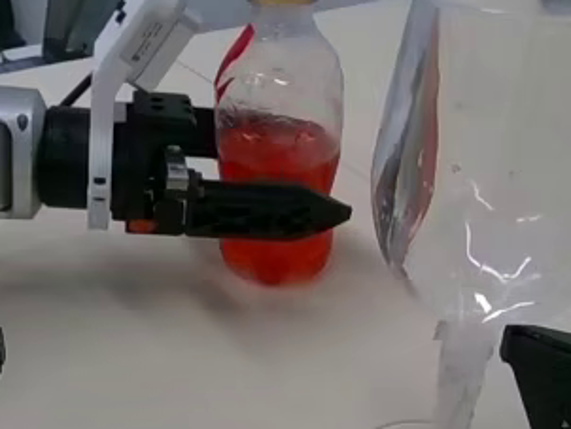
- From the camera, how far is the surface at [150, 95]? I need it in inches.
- about 13.5 inches
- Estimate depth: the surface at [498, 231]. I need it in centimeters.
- about 18.5 centimeters
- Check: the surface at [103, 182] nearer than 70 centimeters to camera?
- yes
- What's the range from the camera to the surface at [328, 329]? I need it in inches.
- about 13.7 inches
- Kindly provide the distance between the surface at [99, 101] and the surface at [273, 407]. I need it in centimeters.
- about 14.7 centimeters
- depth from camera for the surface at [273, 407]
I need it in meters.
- about 0.302 meters
